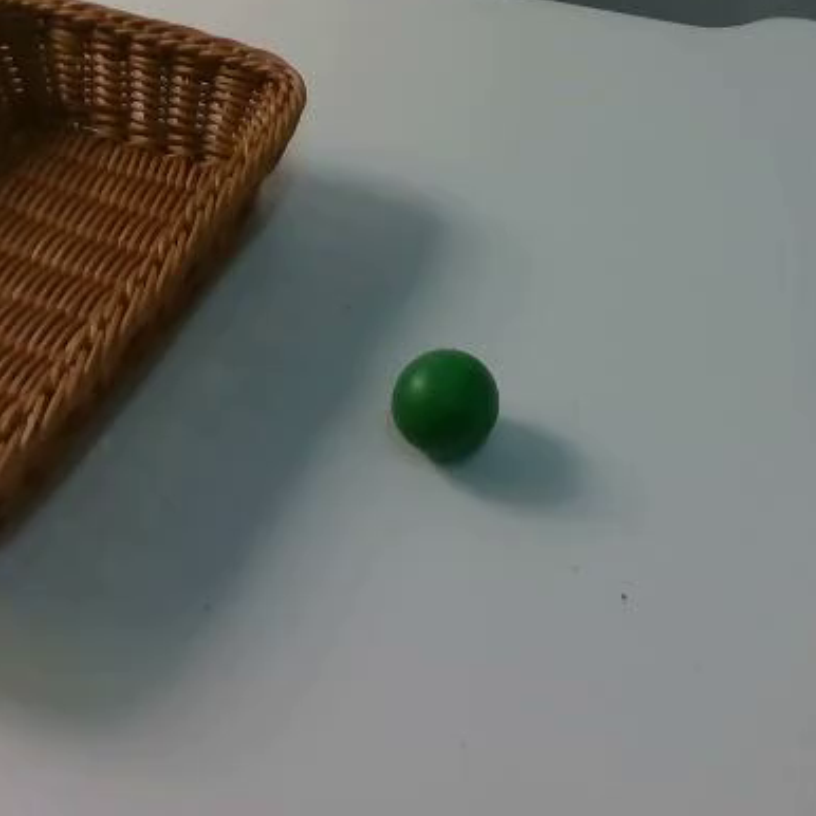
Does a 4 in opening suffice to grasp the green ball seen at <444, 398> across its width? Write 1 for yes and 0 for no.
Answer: 1
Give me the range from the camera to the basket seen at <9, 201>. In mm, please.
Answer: 631 mm.
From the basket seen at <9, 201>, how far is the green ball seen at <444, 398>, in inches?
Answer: 10.2 in.
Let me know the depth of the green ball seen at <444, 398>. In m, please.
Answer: 0.516 m.
